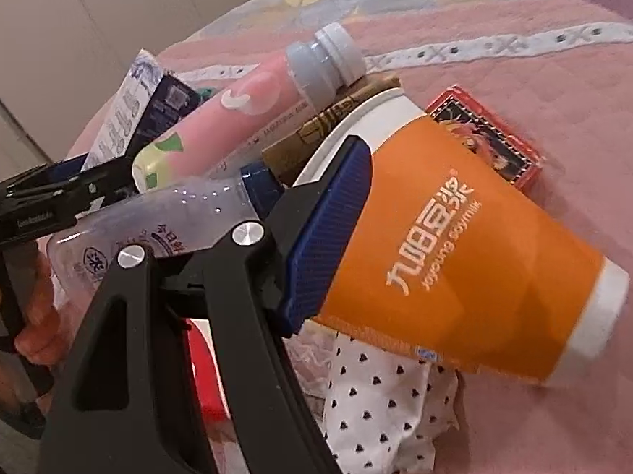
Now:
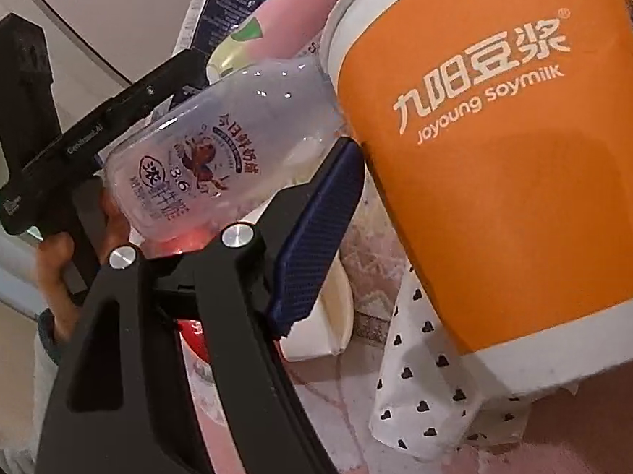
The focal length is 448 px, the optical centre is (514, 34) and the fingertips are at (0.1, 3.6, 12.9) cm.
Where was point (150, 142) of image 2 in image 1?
[93, 236]
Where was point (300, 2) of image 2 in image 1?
[216, 127]
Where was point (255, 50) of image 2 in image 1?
[176, 162]
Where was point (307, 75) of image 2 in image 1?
[230, 196]
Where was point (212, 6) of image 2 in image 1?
[146, 119]
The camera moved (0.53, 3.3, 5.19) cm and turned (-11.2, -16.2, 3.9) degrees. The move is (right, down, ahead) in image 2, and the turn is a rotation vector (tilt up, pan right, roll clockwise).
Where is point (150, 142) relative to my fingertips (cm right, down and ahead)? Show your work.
In image 1: (93, 236)
Lens distortion: too large to triangulate
Estimated depth ~ 14.4 cm
Right of the camera ~ -16.1 cm
Down from the camera ~ 4.8 cm
From the fingertips = (right, down, depth) - fingertips = (-16.1, 4.8, 14.4) - (0.1, 3.6, 12.9) = (-16.2, 1.2, 1.5) cm
Is that point where the fingertips would close? no
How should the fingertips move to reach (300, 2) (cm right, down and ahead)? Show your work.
In image 1: (216, 127)
Lens distortion: too large to triangulate
Estimated depth ~ 20.0 cm
Right of the camera ~ -10.4 cm
Down from the camera ~ -1.6 cm
From the fingertips = (right, down, depth) - fingertips = (-10.4, -1.6, 20.0) - (0.1, 3.6, 12.9) = (-10.5, -5.2, 7.1) cm
Is that point where the fingertips would close? no
